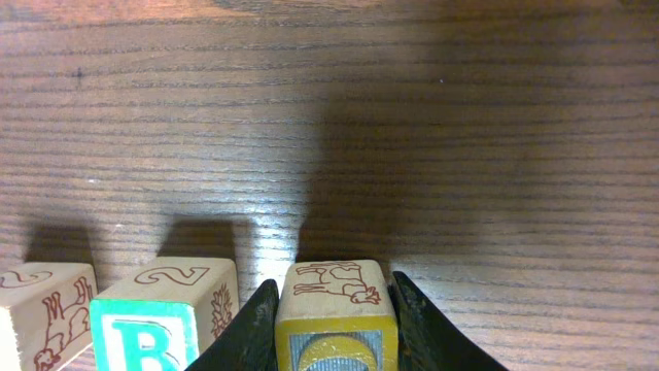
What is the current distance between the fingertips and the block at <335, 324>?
Distance from the claw tips to the block at <335, 324> is estimated at 0.015m.
